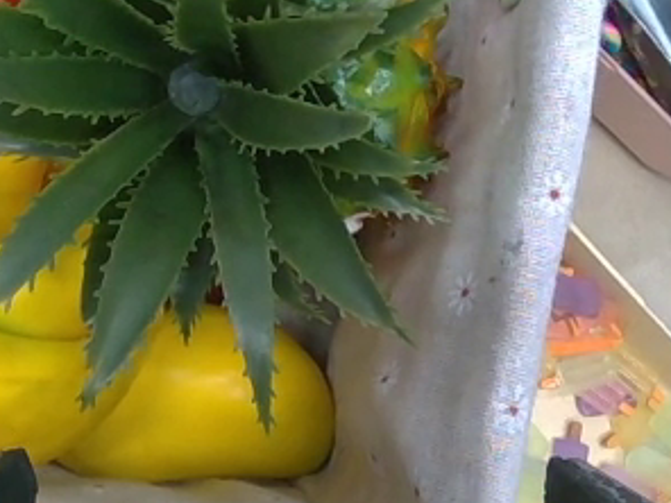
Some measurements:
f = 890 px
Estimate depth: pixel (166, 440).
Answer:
Seen from the camera, pixel (166, 440) lies at a depth of 23.7cm.
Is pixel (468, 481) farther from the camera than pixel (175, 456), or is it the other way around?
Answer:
Between pixel (468, 481) and pixel (175, 456), the one lying at greater depth is pixel (175, 456).
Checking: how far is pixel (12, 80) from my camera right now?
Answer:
The depth at pixel (12, 80) is 13.0cm.
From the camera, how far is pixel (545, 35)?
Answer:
From the viewpoint of this photo, pixel (545, 35) is 19.8cm away.
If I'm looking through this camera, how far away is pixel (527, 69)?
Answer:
Pixel (527, 69) lies at roughly 20.1cm from the camera.
